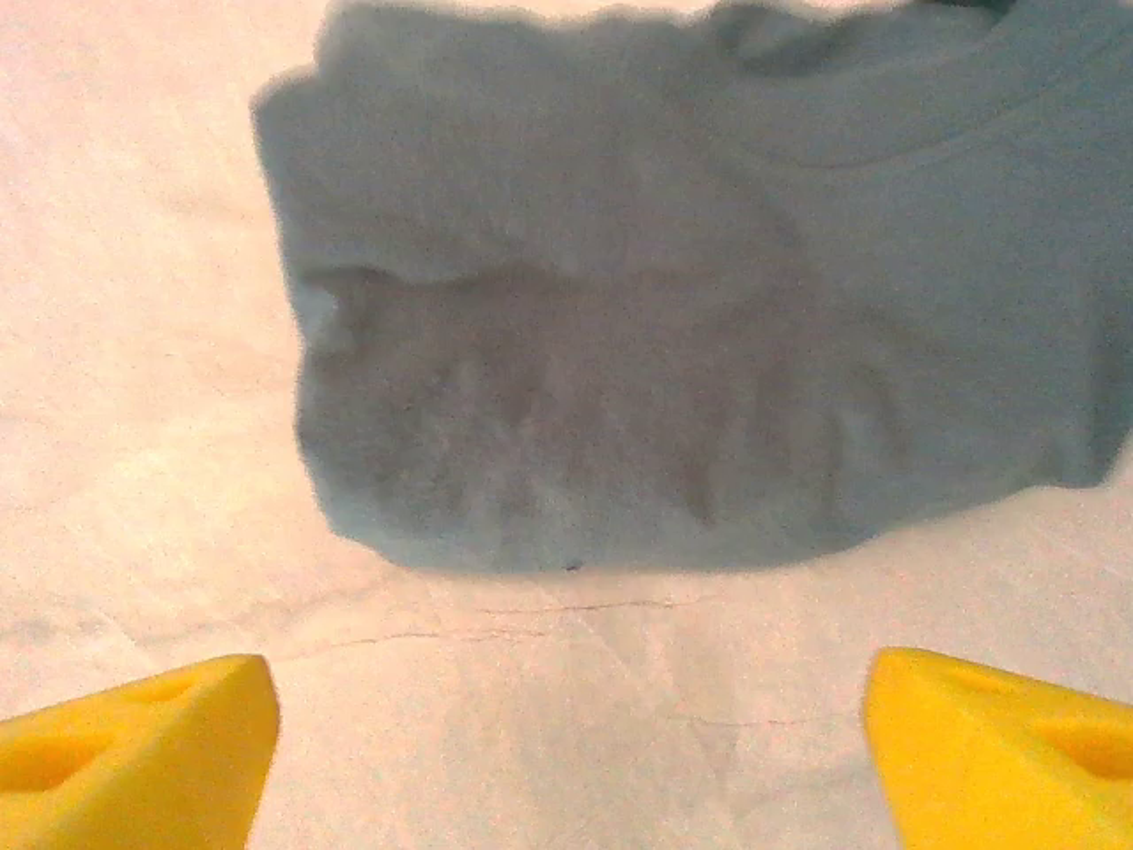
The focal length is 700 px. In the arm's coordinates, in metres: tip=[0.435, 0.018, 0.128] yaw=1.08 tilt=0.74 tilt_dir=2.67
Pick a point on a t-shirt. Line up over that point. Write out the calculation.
T-shirt: at (709, 321)
Spot straight below the gripper: (576, 655)
Offset right in the image ≈ 0.035 m
Offset up in the image ≈ 0.081 m
Image right, in the arm's axes = (cos(yaw), sin(yaw)) = (cos(1.08), sin(1.08)) = (0.471, 0.882)
Image up, in the arm's axes = (-sin(yaw), cos(yaw)) = (-0.882, 0.471)
Move = offset right · image right + offset up · image up = 0.035 · (0.471, 0.882) + 0.081 · (-0.882, 0.471) = (-0.055, 0.069) m
Goal = tip + move = (0.435, 0.018) + (-0.055, 0.069) = (0.380, 0.087) m
Distance to move = √((-0.055)² + 0.069²) = 0.088 m
Lined up before moving (within 0.02 m)? 0.088 ≥ 0.02, so no
